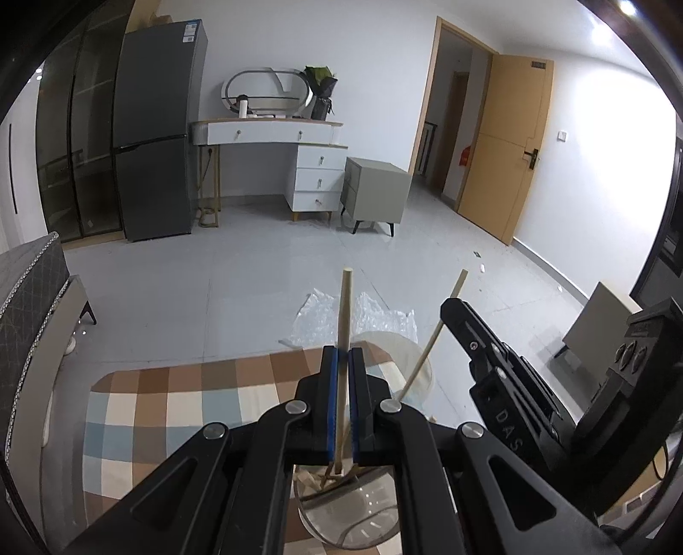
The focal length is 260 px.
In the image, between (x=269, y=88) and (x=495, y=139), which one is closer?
(x=269, y=88)

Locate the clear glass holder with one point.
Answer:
(350,519)

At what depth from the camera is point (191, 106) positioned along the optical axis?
1.09 metres

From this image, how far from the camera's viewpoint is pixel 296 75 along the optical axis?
1.44 metres

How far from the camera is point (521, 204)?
6.581 feet

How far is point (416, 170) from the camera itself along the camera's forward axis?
12.714ft

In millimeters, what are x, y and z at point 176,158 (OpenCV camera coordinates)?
(-951, -769, 1165)

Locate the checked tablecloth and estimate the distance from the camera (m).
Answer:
(171, 410), 0.323 m

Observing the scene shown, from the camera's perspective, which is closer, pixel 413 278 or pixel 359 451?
pixel 359 451

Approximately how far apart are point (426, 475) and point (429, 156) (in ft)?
14.98

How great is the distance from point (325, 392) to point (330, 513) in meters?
0.19

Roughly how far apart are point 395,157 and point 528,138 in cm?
138.3

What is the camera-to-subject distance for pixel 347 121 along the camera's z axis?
5.885 ft

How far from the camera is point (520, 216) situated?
2081 millimetres

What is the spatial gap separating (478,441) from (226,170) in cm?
222.2

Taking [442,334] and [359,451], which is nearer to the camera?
[359,451]

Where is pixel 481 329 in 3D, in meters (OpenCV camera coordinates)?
(0.084, 0.022, 0.140)

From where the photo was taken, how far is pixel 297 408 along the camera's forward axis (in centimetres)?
8.5

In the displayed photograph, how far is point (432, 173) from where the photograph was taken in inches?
147.18
